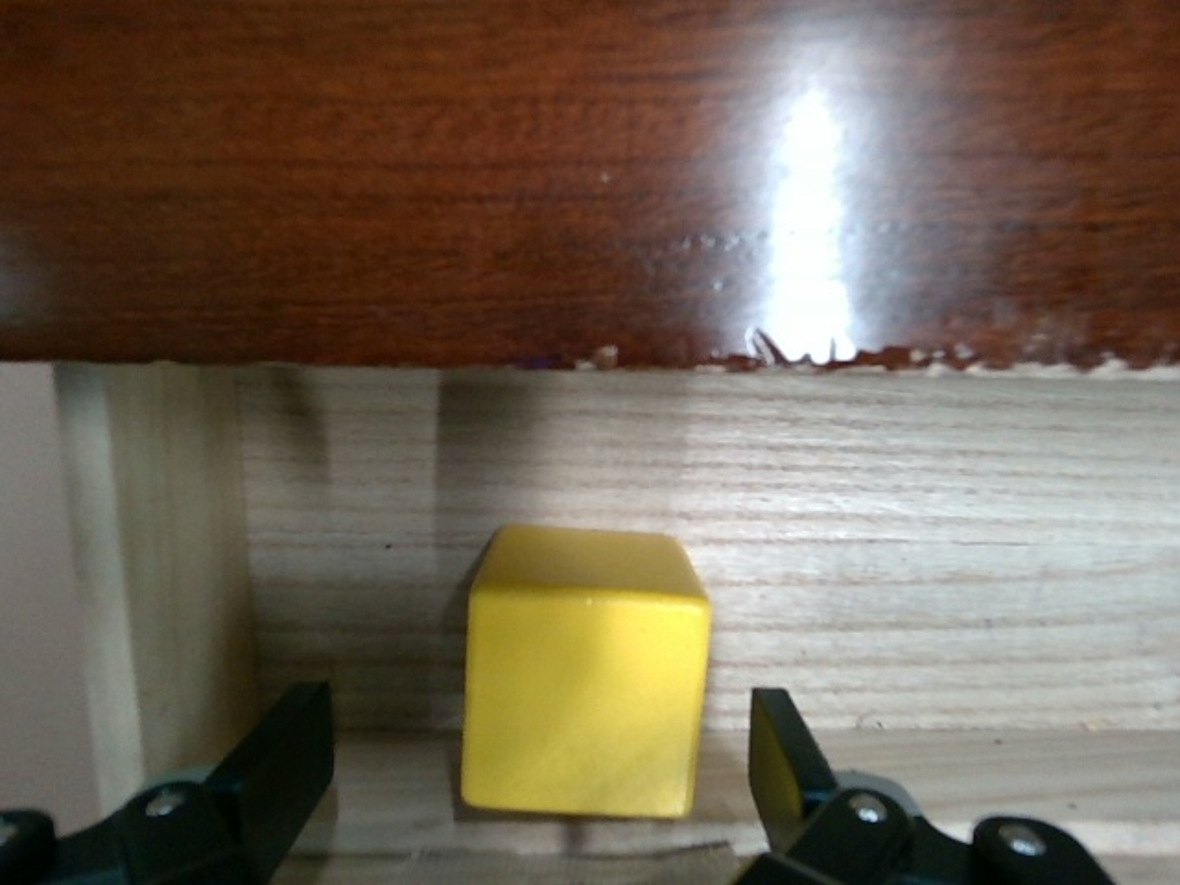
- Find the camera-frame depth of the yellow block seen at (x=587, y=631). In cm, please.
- 14.3 cm
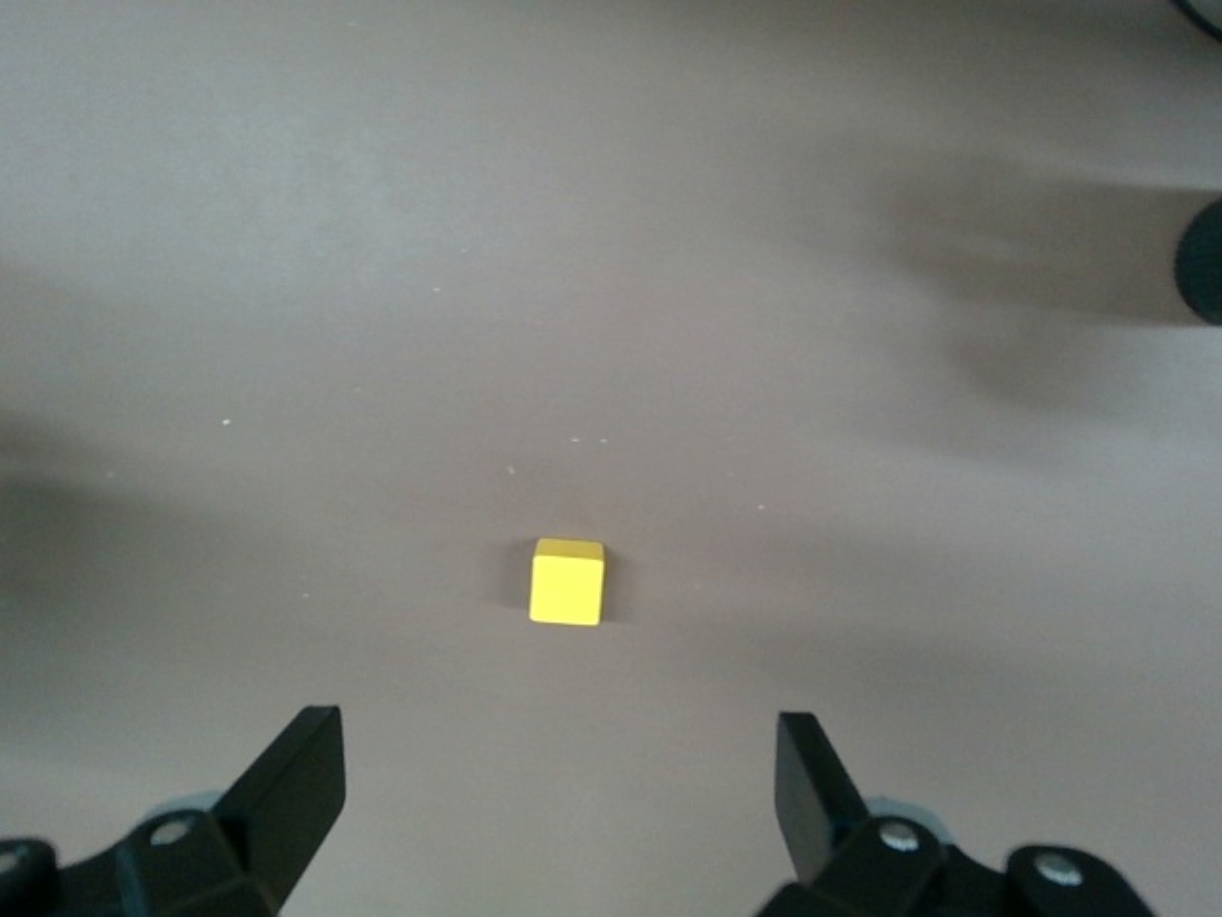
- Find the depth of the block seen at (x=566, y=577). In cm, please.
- 52.9 cm
